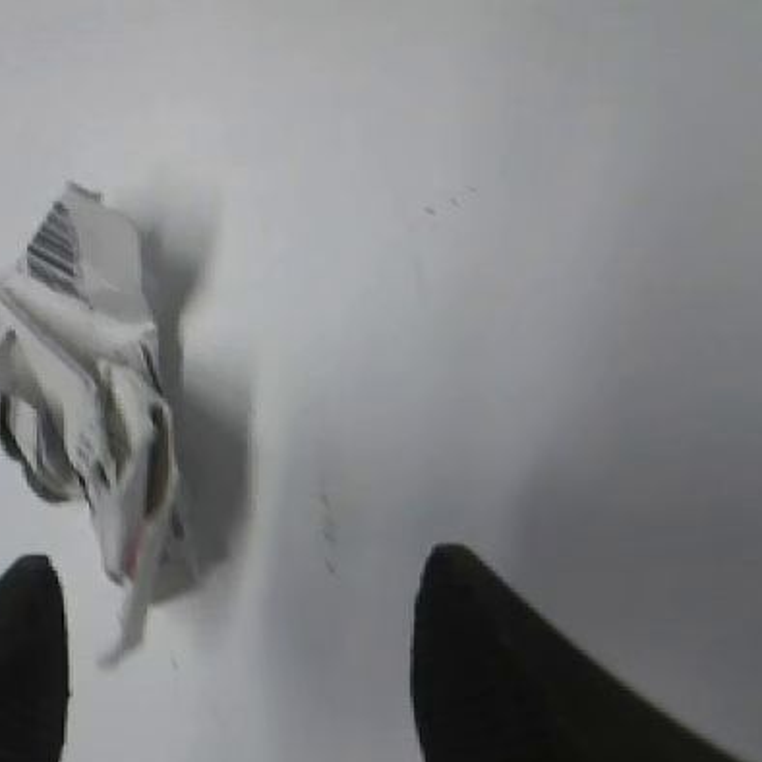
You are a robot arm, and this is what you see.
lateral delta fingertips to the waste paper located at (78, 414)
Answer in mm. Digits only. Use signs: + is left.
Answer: +29
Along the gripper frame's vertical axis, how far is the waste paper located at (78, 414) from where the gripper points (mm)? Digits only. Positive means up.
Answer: +3
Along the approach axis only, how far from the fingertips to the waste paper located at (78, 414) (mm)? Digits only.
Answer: 62
